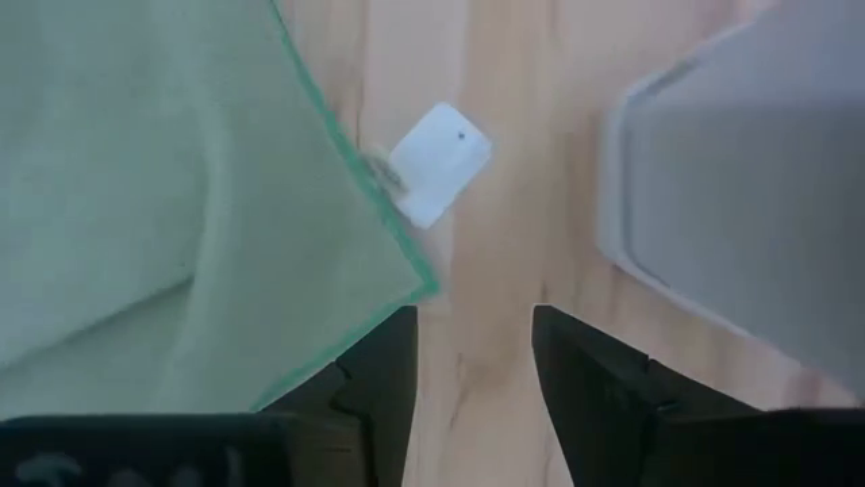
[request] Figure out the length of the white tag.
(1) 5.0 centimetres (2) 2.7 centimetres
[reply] 1
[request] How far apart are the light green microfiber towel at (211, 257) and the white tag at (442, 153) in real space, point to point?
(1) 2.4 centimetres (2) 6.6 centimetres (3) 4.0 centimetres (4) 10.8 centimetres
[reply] 4
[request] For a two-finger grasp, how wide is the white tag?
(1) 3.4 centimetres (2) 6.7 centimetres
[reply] 1
